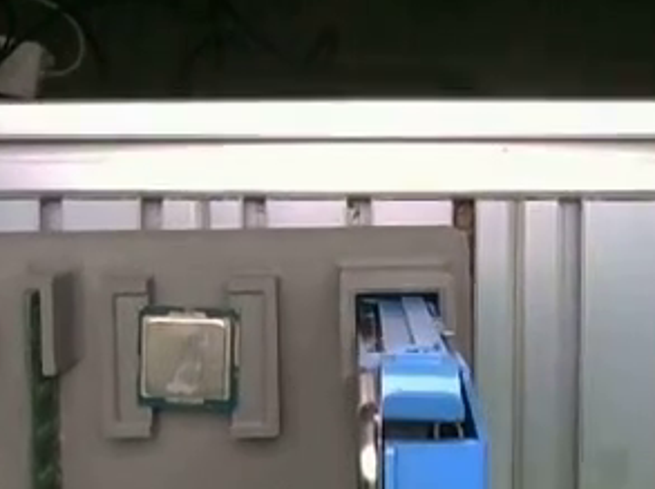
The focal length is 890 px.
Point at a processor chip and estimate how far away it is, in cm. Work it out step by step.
Pixel: (188, 344)
Opposite edges: (186, 309), (186, 405)
Span in pixels = 405 - 309 = 96 px
True span ≈ 3.5 cm
Depth = focal length × true span / span in pixels = 890 × 3.5 / 96 = 32.4 cm
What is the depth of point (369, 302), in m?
0.296
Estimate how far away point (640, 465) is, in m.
0.335
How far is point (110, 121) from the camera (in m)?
0.339
